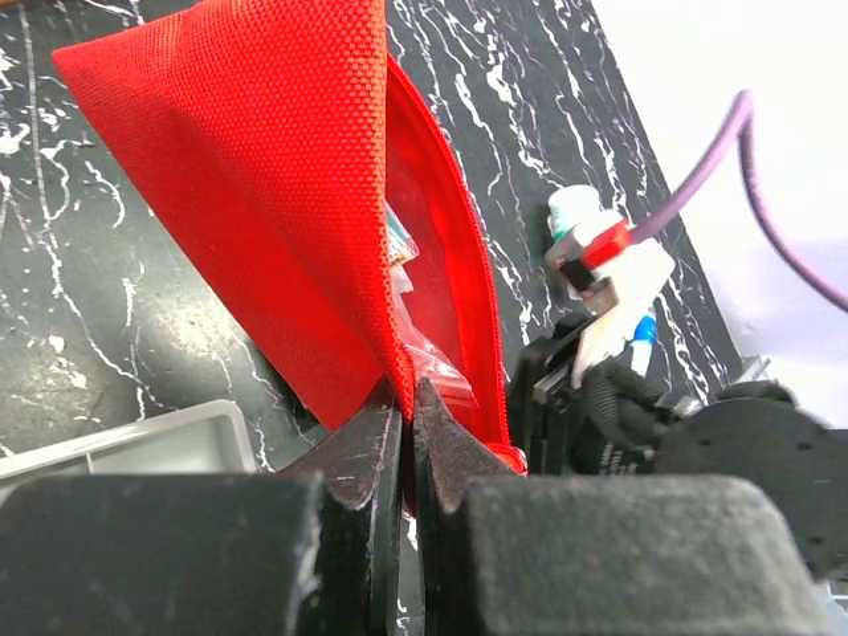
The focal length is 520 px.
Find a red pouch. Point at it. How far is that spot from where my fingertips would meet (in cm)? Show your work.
Where the fingertips would meet: at (407, 387), depth: about 14.9 cm
Red pouch: at (260, 119), depth: about 9.9 cm
Ahead = object depth - fingertip depth = 9.9 - 14.9 = -5.0 cm
Right of the fingertips: about -2.8 cm
Down from the fingertips: about -5.8 cm
Straight-line distance = sqrt(ahead^2 + right^2 + down^2) = sqrt((-5.0)^2 + (-2.8)^2 + (-5.8)^2) = 8.2 cm
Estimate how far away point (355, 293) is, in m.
0.104
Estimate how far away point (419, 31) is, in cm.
46.0
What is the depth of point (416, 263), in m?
0.176
